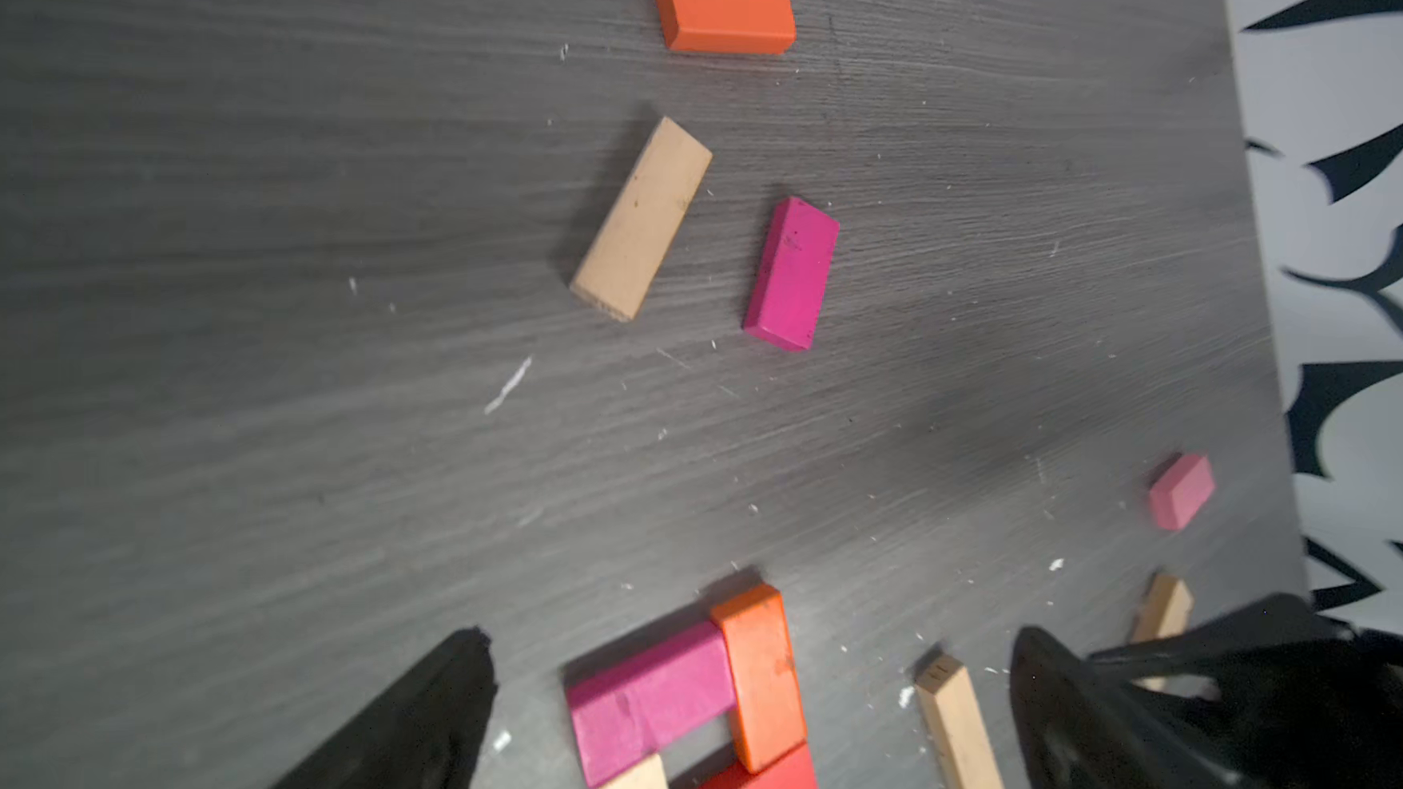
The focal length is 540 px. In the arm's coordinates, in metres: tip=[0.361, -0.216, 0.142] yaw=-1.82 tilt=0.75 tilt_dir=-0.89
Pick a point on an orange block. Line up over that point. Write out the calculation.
Orange block: pixel (725, 7)
Spot straight below the gripper: (578, 537)
Offset right in the picture ≈ 0.051 m
Offset up in the picture ≈ 0.205 m
Picture right, in the arm's axes = (cos(yaw), sin(yaw)) = (cos(-1.82), sin(-1.82)) = (-0.247, -0.969)
Picture up, in the arm's axes = (-sin(yaw), cos(yaw)) = (0.969, -0.247)
Move = offset right × picture right + offset up × picture up = 0.051 × (-0.247, -0.969) + 0.205 × (0.969, -0.247) = (0.186, -0.100) m
New position = tip + move = (0.361, -0.216) + (0.186, -0.100) = (0.547, -0.316) m
Distance to move = √(0.186² + (-0.100)²) = 0.211 m
Lined up before moving (within 0.02 m)? 0.211 ≥ 0.02, so no
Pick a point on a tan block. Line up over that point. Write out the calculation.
Tan block: pixel (624, 256)
Spot straight below the gripper: (578, 537)
Offset right in the picture ≈ 0.010 m
Offset up in the picture ≈ 0.099 m
Picture right, in the arm's axes = (cos(yaw), sin(yaw)) = (cos(-1.82), sin(-1.82)) = (-0.247, -0.969)
Picture up, in the arm's axes = (-sin(yaw), cos(yaw)) = (0.969, -0.247)
Move = offset right × picture right + offset up × picture up = 0.010 × (-0.247, -0.969) + 0.099 × (0.969, -0.247) = (0.093, -0.034) m
New position = tip + move = (0.361, -0.216) + (0.093, -0.034) = (0.454, -0.250) m
Distance to move = √(0.093² + (-0.034)²) = 0.099 m
Lined up before moving (within 0.02 m)? 0.099 ≥ 0.02, so no
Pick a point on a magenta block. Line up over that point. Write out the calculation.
Magenta block: pixel (800, 240)
Spot straight below the gripper: (578, 537)
Offset right in the picture ≈ 0.090 m
Offset up in the picture ≈ 0.116 m
Picture right, in the arm's axes = (cos(yaw), sin(yaw)) = (cos(-1.82), sin(-1.82)) = (-0.247, -0.969)
Picture up, in the arm's axes = (-sin(yaw), cos(yaw)) = (0.969, -0.247)
Move = offset right × picture right + offset up × picture up = 0.090 × (-0.247, -0.969) + 0.116 × (0.969, -0.247) = (0.090, -0.116) m
New position = tip + move = (0.361, -0.216) + (0.090, -0.116) = (0.451, -0.332) m
Distance to move = √(0.090² + (-0.116)²) = 0.147 m
Lined up before moving (within 0.02 m)? 0.147 ≥ 0.02, so no
